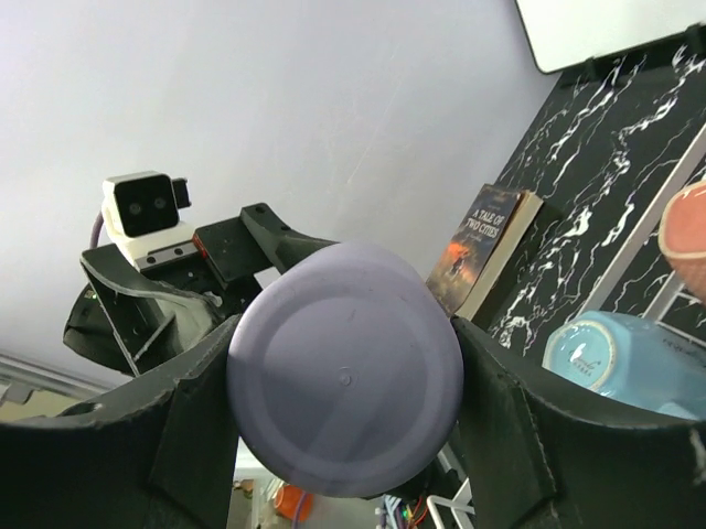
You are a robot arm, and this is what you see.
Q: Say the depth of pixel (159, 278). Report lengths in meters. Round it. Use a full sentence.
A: Looking through the camera, pixel (159, 278) is about 0.30 m away.
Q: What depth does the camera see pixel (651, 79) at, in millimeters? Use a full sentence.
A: Pixel (651, 79) lies at roughly 514 mm from the camera.
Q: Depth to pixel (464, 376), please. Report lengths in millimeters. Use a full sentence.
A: The z-distance from the camera to pixel (464, 376) is 117 mm.
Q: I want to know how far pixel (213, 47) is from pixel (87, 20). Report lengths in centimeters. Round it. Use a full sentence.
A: The distance of pixel (213, 47) from pixel (87, 20) is about 17 cm.
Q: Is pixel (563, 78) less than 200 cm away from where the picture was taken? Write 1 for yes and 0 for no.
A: 1
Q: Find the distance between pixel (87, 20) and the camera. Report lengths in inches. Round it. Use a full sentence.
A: Seen from the camera, pixel (87, 20) lies at a depth of 23 in.
